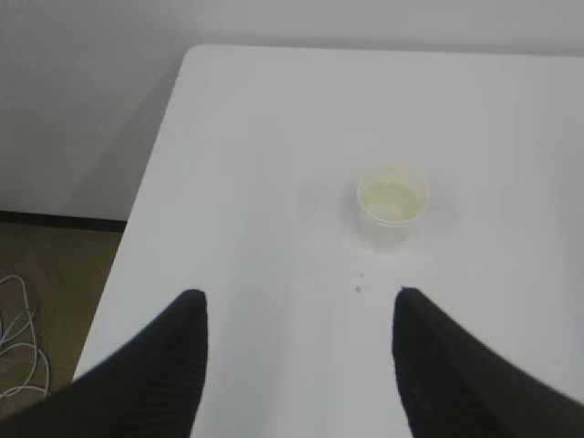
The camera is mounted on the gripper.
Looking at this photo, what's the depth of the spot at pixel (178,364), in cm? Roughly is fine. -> 9
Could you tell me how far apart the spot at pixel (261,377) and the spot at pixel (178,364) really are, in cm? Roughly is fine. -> 38
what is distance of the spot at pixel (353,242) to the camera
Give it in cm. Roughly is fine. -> 53
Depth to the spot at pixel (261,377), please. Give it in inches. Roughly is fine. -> 18
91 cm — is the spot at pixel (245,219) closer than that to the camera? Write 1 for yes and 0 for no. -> 1
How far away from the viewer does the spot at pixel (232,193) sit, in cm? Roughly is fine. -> 58
